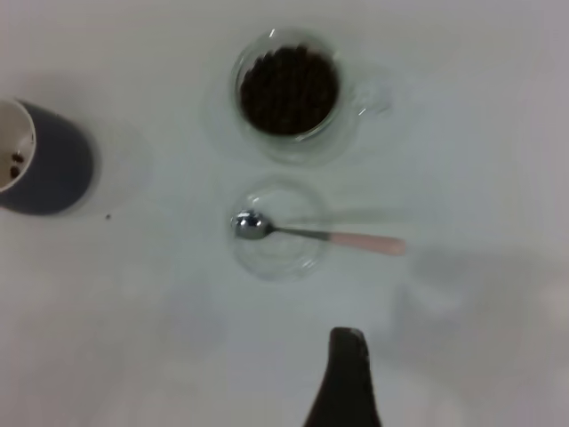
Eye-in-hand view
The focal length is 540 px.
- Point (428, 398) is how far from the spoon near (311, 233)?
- around 16.1cm
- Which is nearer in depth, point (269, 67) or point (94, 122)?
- point (269, 67)
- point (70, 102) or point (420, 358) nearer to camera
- point (420, 358)
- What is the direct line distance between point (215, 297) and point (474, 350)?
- around 21.5cm
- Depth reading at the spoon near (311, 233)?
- around 46.3cm
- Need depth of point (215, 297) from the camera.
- around 46.8cm
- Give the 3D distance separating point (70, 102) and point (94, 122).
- around 3.2cm
